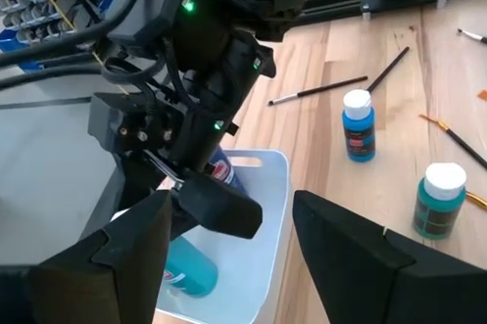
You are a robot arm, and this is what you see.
fingertips to the blue-labelled bottle near (x=222, y=169) (centimeters) ... 24.8
